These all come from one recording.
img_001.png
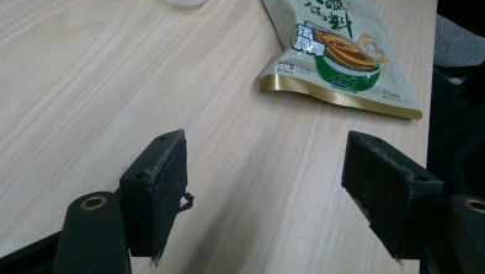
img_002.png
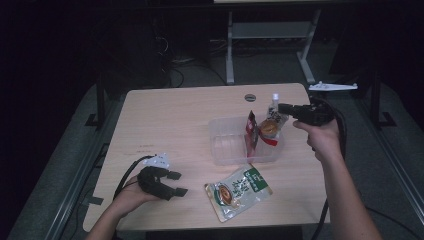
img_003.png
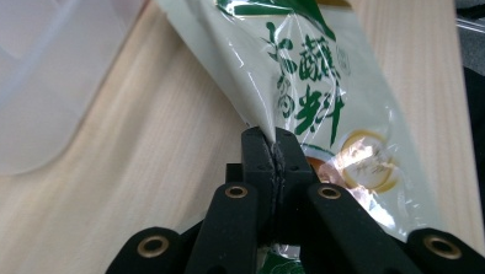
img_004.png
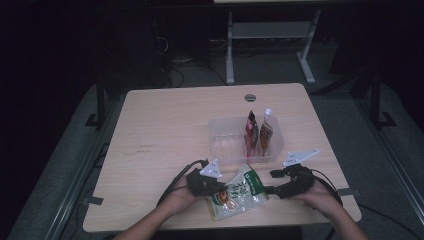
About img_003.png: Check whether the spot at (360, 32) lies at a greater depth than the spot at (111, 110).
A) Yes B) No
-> A)
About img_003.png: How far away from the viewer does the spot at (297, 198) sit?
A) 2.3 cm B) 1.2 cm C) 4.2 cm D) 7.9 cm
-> D)
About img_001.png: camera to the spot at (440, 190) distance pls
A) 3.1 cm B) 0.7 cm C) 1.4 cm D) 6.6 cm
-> D)
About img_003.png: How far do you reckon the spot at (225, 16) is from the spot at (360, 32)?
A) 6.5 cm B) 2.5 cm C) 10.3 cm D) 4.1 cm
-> C)
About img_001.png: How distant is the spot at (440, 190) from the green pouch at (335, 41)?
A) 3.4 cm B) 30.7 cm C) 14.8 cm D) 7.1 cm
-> C)
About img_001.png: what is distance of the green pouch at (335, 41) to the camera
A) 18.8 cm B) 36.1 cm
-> A)
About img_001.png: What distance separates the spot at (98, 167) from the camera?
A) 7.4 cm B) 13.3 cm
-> B)
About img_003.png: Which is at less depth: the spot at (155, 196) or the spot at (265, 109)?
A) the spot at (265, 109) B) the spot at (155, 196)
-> A)
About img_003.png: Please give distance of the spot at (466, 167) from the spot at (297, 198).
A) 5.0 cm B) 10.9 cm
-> B)
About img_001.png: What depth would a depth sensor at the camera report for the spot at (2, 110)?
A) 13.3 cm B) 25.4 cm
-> A)
